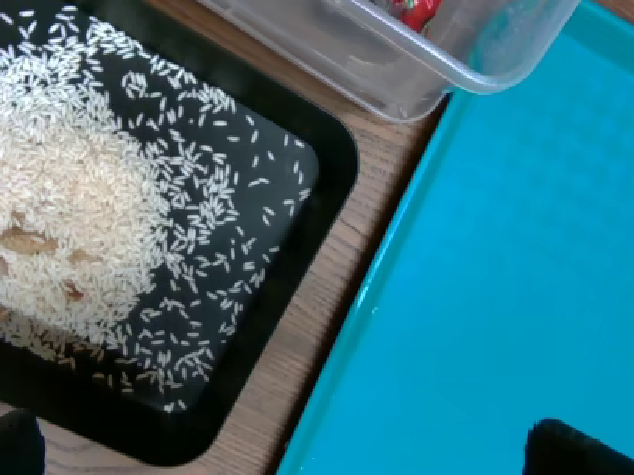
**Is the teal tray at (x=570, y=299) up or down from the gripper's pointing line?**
down

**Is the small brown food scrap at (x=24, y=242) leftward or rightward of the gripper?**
left

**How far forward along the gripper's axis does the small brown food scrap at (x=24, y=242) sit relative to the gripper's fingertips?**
0.16 m

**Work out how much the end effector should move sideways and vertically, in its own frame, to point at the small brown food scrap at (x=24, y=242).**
left 0.13 m / down 0.03 m

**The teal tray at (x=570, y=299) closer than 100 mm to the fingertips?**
no

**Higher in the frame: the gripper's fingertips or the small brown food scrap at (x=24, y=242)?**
the small brown food scrap at (x=24, y=242)

